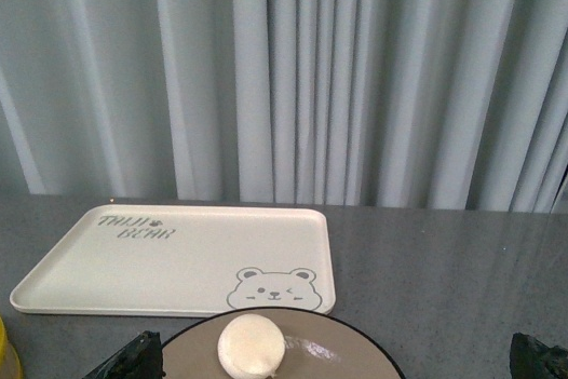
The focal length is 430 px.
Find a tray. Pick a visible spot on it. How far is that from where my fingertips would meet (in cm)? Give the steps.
Where the fingertips would meet: pixel (325, 346), depth ≈ 10.0 cm
Tray: pixel (130, 259), depth ≈ 57.7 cm
Forward = object depth - fingertip depth = 57.7 - 10.0 = 47.7 cm
Right of the fingertips ≈ -22.5 cm
Down from the fingertips ≈ -0.9 cm
Total distance = √(forward² + right² + down²) = √(47.7² + (-22.5)² + (-0.9)²) = 52.7 cm
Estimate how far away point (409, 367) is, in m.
0.414
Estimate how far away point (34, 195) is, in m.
0.768
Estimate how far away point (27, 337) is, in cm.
44.0
